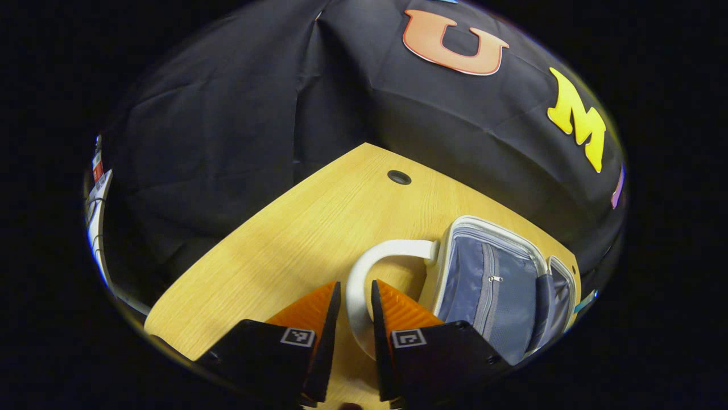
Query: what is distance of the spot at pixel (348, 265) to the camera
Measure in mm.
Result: 174
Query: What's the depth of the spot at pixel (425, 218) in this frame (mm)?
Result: 270
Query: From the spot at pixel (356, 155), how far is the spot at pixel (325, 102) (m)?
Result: 0.240
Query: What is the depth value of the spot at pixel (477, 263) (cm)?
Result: 16.0
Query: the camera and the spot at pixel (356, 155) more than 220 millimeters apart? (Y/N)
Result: Y
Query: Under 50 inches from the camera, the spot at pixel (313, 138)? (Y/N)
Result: Y
